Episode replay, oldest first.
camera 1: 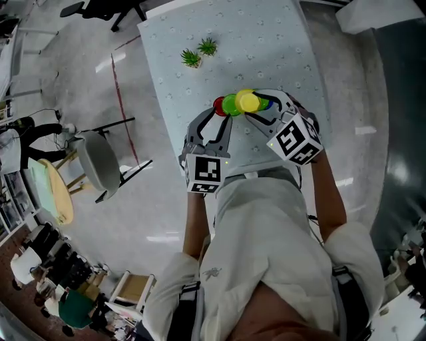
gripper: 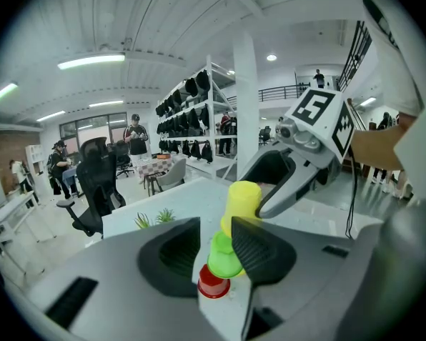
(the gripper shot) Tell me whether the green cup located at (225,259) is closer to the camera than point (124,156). yes
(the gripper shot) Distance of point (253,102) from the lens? Looking through the camera, point (253,102) is about 119.7 cm away.
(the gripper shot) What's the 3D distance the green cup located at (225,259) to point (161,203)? Taking depth into account, the green cup located at (225,259) and point (161,203) are 45.4 cm apart.
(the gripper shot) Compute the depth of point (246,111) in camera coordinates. From where the picture was taken, point (246,111) is about 125.2 cm away.
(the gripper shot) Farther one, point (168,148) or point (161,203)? Depth comparison of point (168,148) and point (161,203): the farther is point (168,148).
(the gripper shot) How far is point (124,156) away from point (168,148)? From point (124,156) to point (168,148) it is 210.2 cm.
